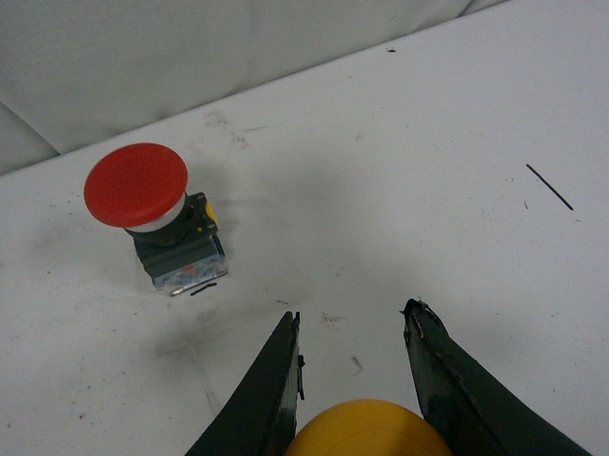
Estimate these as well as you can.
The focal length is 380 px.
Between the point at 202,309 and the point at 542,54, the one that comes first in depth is the point at 202,309.
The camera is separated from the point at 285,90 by 26.6 cm.
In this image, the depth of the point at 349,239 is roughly 20.8 cm.
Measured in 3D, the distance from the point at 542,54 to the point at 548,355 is 23.0 cm.
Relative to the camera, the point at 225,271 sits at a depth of 19.8 cm.
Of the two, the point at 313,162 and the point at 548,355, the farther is the point at 313,162.
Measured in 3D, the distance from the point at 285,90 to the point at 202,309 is 16.2 cm.
